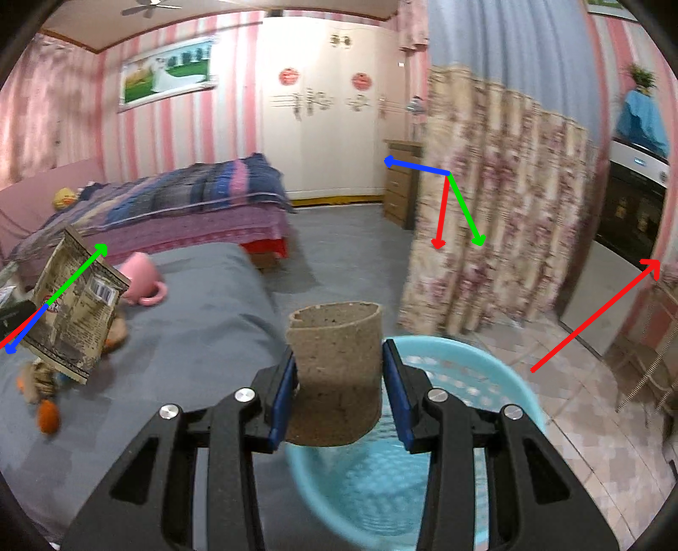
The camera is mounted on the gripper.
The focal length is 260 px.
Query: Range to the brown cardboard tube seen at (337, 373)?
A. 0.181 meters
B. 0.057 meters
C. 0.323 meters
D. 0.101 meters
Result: D
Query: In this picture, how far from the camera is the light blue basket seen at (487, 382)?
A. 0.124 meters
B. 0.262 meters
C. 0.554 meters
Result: B
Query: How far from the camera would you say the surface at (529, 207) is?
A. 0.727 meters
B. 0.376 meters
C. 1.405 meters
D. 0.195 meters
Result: A
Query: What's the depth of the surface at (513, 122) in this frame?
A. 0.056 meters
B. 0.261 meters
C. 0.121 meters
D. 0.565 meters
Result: D
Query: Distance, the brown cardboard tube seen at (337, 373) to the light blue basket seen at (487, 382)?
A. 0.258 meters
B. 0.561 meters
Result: A
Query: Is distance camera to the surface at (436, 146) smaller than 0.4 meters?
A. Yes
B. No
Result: B
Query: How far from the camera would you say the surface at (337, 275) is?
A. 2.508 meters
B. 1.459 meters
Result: B
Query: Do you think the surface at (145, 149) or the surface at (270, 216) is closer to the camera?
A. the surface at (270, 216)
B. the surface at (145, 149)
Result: A
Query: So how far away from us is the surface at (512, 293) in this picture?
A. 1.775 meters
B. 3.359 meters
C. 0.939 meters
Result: C
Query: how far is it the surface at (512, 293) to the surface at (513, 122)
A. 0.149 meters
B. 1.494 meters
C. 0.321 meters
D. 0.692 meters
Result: D
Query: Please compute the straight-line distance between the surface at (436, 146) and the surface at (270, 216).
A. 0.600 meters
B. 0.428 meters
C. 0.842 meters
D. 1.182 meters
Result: C
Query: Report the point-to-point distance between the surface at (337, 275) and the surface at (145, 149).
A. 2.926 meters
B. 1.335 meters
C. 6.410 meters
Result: A
